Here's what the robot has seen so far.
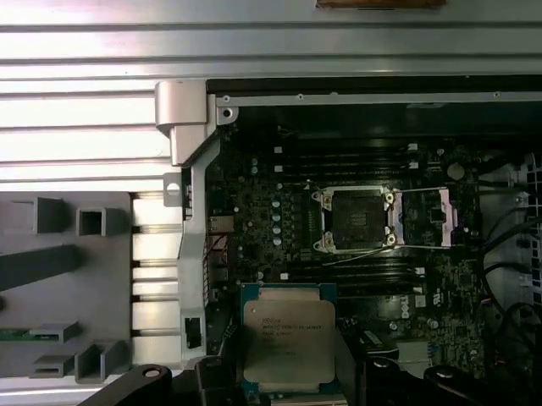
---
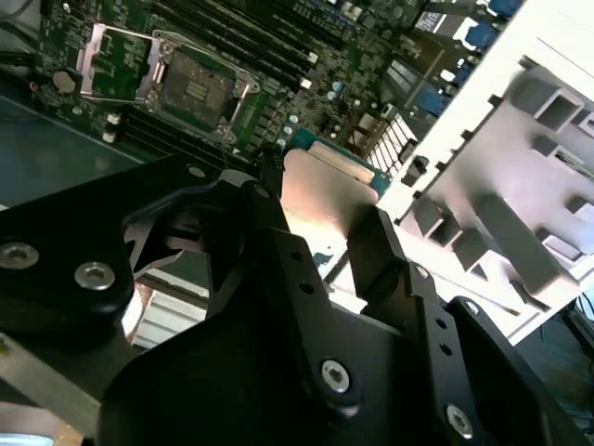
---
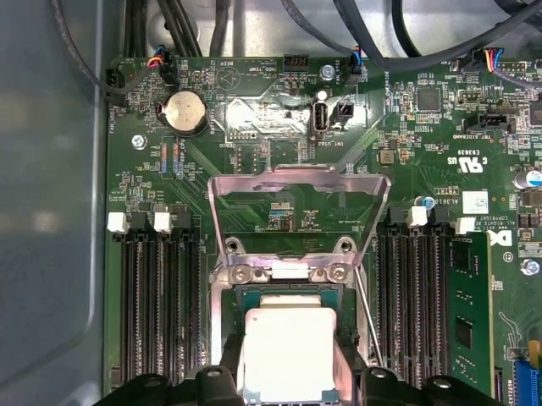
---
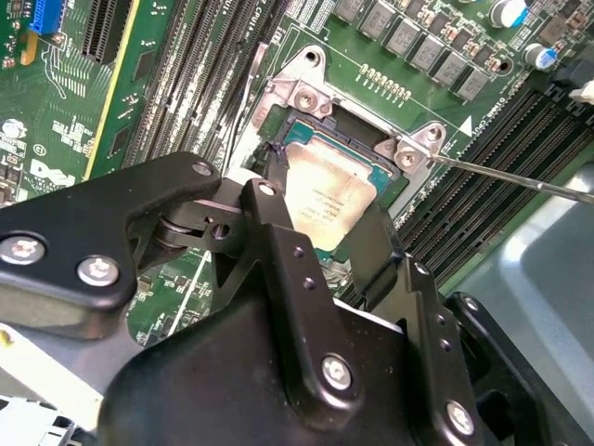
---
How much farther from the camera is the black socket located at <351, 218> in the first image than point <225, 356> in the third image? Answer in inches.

9.8 inches

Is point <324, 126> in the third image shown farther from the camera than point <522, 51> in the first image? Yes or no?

no

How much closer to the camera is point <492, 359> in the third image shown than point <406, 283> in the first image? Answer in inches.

9.3 inches

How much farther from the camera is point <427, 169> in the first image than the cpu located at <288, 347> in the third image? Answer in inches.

9.1 inches

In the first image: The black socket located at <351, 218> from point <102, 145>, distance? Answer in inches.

11.8 inches

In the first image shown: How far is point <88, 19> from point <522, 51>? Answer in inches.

20.6 inches

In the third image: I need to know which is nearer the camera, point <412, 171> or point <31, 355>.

point <31, 355>

